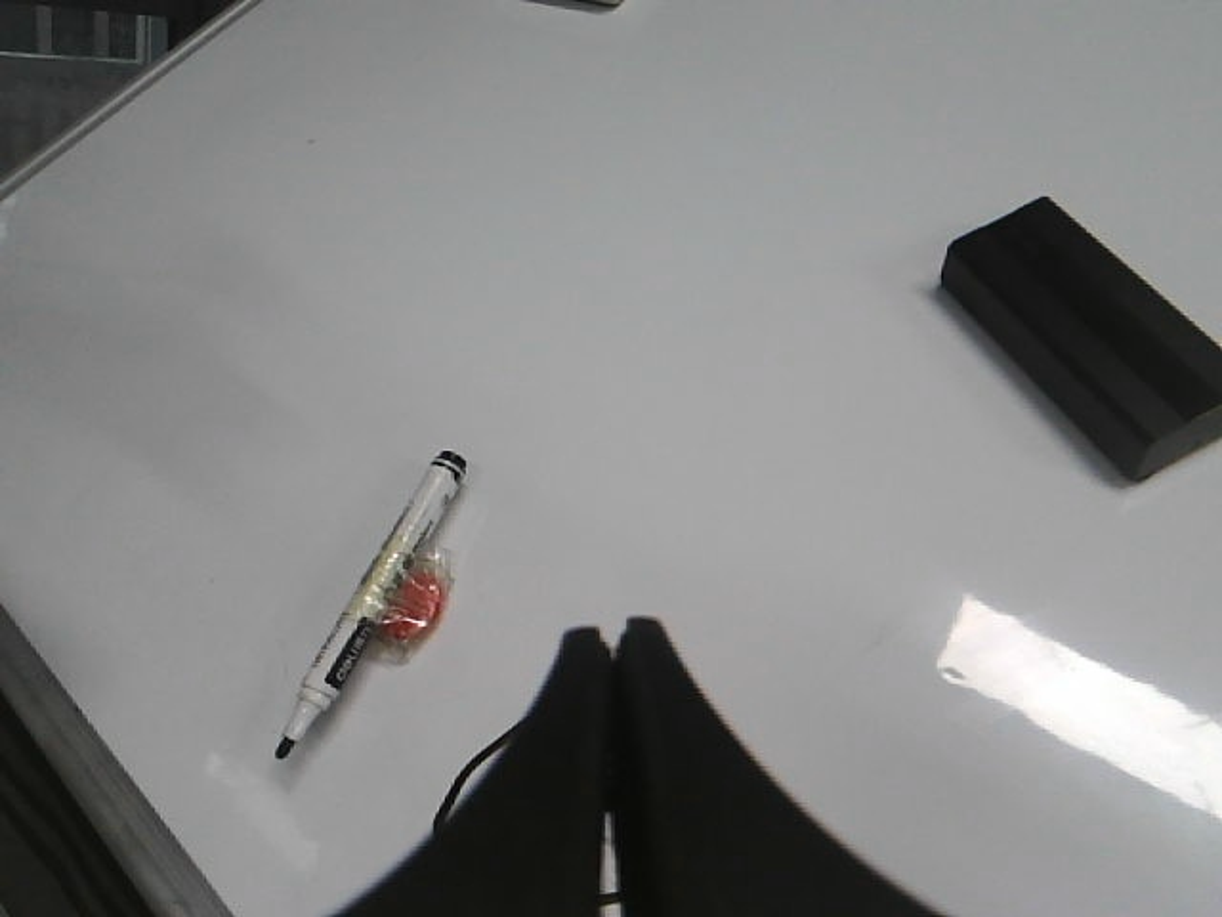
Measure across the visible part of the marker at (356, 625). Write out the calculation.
Real size ≈ 13.9 cm
Endpoints: (278, 757), (458, 455)
Size in pixels = √((458 - 278)² + (757 - 455)²) = 352 px
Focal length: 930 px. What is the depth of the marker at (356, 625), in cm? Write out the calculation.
Depth = focal length · real size / size in pixels = 930 · 13.9 / 352 = 36.7 cm
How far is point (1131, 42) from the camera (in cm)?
48.3
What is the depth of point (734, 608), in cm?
37.1
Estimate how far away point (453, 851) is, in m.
0.069
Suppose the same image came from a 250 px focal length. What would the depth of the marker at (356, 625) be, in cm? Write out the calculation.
Depth = focal length · real size / size in pixels = 250 · 13.9 / 352 = 9.9 cm
